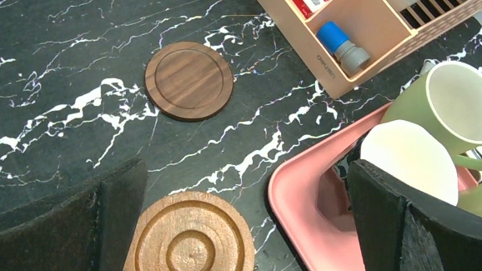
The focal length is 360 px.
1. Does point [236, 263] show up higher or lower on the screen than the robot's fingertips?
lower
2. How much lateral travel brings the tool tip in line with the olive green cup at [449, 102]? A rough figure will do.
right: 7in
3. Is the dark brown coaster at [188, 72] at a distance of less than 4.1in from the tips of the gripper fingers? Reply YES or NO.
NO
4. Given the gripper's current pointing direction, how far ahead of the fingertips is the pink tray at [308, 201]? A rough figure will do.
3in
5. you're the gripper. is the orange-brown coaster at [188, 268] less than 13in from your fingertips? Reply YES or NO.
YES
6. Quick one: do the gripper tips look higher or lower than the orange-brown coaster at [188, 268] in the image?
higher
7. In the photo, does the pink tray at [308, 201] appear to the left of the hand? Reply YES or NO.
NO
